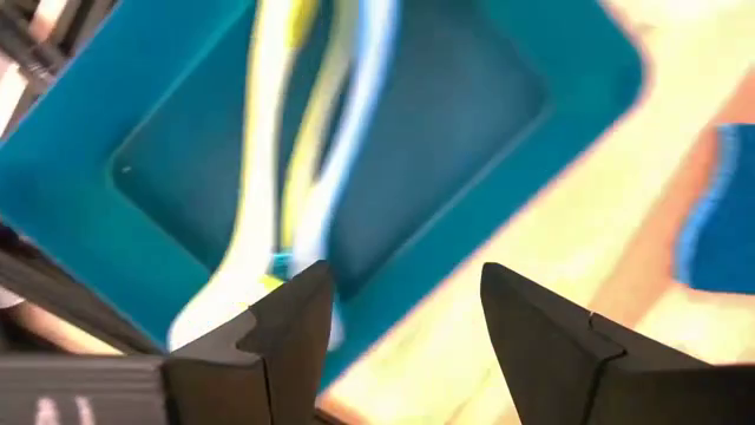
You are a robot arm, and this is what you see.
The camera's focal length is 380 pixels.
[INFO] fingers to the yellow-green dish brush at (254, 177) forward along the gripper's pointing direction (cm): 9
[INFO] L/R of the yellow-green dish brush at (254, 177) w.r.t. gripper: left
